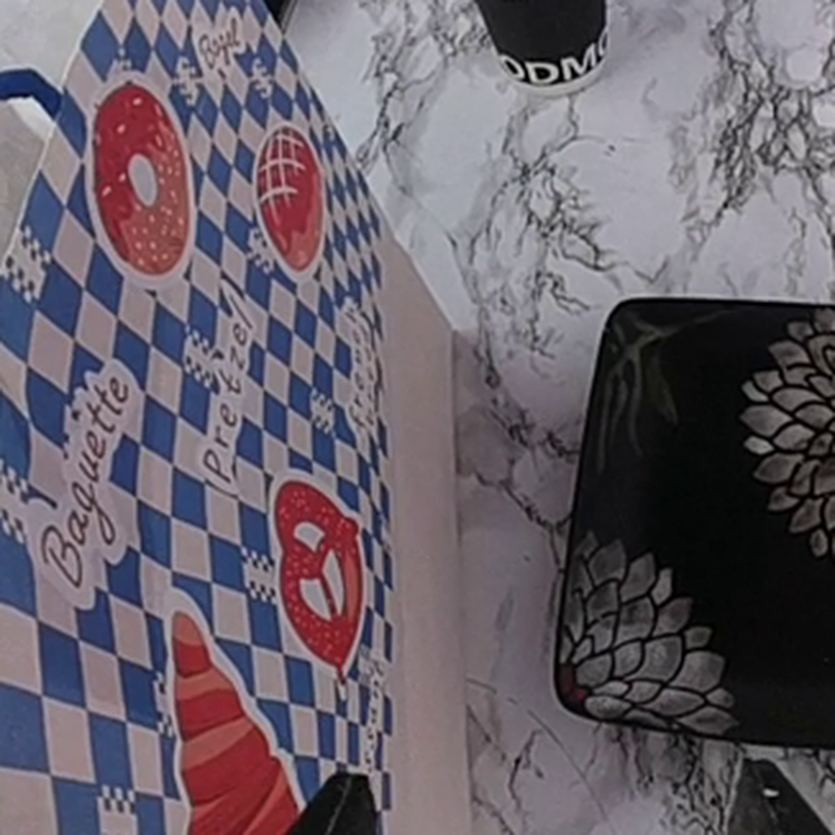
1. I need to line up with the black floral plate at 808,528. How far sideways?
Right: 11.2 centimetres
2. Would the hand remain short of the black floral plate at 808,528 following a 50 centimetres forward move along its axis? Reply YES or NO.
NO
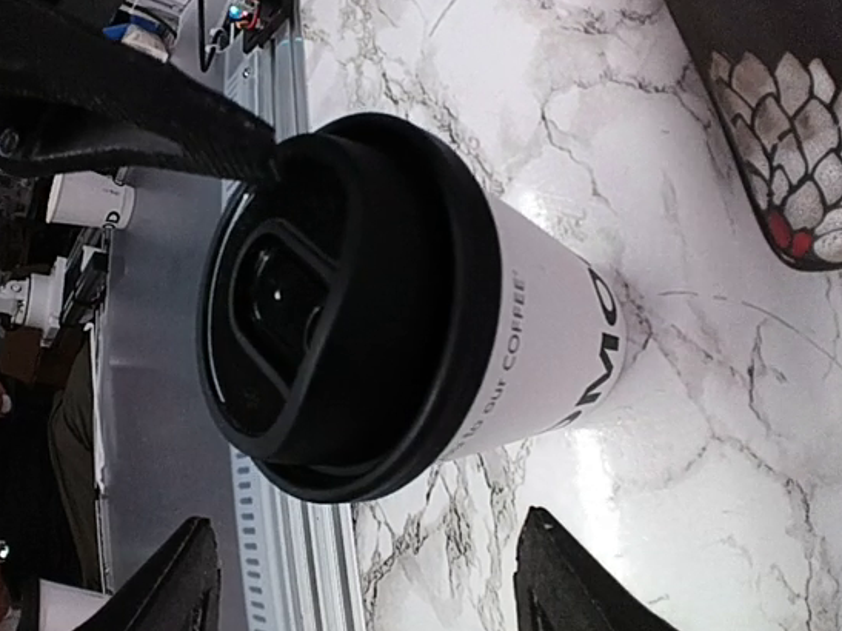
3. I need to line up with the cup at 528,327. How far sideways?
Right: 3.3 centimetres
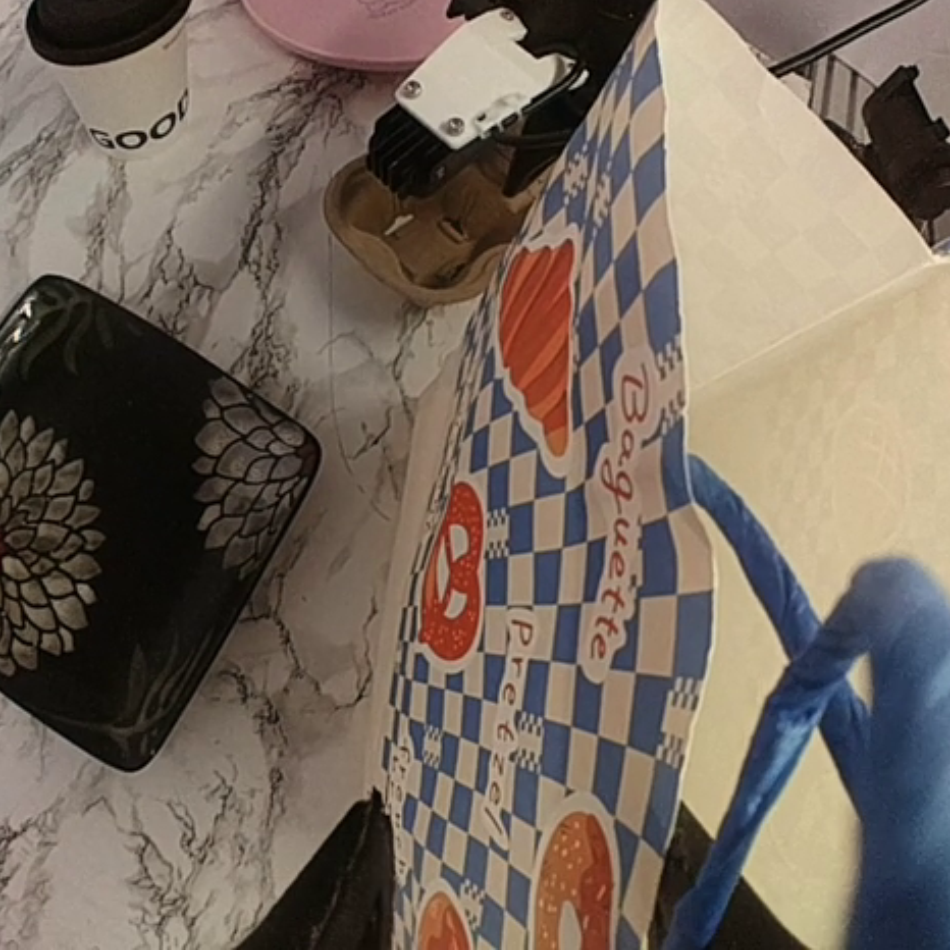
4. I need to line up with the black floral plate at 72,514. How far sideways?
Left: 22.1 centimetres
